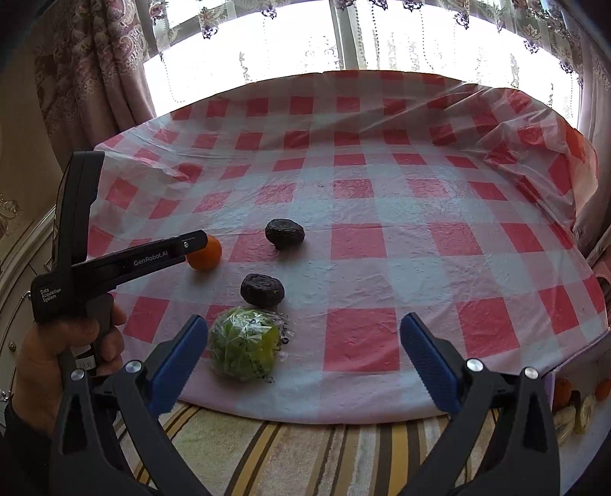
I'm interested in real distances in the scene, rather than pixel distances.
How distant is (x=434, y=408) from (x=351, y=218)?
217 mm

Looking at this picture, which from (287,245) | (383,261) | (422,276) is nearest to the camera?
(422,276)

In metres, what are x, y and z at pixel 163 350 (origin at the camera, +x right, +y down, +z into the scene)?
(-0.056, 0.039, 0.075)

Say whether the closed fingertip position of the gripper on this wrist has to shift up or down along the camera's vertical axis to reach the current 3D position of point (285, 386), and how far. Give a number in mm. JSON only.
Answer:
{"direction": "down", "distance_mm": 61}

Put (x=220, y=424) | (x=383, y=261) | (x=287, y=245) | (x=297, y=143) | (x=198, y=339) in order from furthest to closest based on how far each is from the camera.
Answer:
(x=297, y=143) → (x=287, y=245) → (x=383, y=261) → (x=220, y=424) → (x=198, y=339)

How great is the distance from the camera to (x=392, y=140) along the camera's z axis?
456 millimetres

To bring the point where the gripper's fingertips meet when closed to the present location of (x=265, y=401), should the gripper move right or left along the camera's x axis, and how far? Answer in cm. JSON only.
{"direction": "left", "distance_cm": 2.9}

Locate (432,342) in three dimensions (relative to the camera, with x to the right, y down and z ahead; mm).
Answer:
(51, 37, 79)

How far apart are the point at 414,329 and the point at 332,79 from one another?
591 millimetres

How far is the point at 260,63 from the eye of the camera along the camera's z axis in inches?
19.86

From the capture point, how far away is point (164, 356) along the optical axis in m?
0.07

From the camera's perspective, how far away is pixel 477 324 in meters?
0.15

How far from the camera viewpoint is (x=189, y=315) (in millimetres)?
207

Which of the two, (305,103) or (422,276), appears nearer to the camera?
(422,276)

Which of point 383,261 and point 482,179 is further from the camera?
point 482,179

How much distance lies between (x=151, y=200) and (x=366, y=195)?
1.320ft

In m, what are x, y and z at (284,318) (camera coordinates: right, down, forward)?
(-0.017, 0.057, 0.192)

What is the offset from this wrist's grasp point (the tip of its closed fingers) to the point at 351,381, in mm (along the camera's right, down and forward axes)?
(31, 55, 16)

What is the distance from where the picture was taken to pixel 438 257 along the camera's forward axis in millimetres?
210

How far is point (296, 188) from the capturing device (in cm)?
34.9

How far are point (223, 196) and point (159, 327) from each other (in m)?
0.24

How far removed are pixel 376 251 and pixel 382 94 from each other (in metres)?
0.46

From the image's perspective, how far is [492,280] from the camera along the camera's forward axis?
176mm

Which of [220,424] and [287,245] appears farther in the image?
[287,245]

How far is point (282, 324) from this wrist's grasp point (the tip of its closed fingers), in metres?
0.05

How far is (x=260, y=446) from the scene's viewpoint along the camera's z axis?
0.372 ft

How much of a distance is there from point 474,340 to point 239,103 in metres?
0.66
